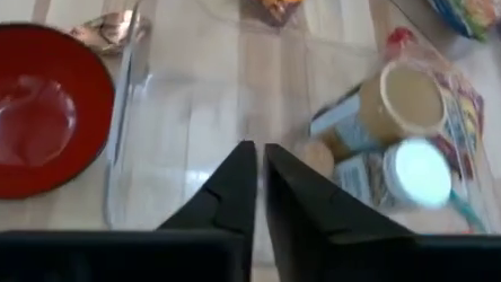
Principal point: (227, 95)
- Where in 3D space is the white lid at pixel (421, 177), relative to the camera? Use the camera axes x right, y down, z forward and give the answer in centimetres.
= (12.7, 5.4, 23.9)
